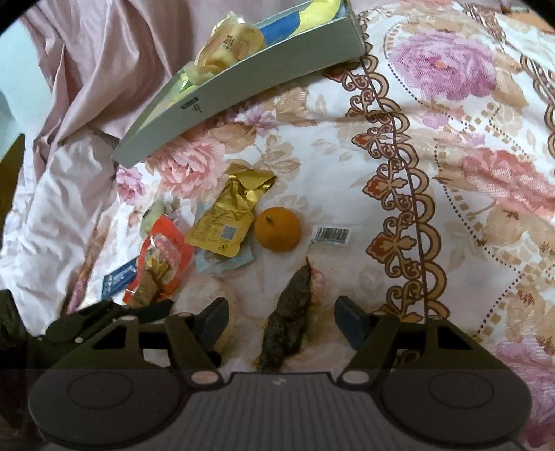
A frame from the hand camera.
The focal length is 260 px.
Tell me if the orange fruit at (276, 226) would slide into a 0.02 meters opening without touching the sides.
No.
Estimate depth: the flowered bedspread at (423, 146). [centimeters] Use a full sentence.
From where the picture was taken, the flowered bedspread at (423, 146) is about 16.5 centimeters away.
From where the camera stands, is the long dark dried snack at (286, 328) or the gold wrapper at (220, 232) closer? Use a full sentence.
Checking the long dark dried snack at (286, 328) against the gold wrapper at (220, 232), the one with less depth is the long dark dried snack.
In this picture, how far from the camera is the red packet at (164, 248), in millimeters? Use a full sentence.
The red packet at (164, 248) is at a depth of 269 millimeters.
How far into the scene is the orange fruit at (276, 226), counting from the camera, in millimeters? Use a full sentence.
The z-distance from the camera to the orange fruit at (276, 226) is 191 millimeters.
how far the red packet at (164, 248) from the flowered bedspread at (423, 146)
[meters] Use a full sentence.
Going straight from the red packet at (164, 248) to the flowered bedspread at (423, 146) covers 0.272 meters.
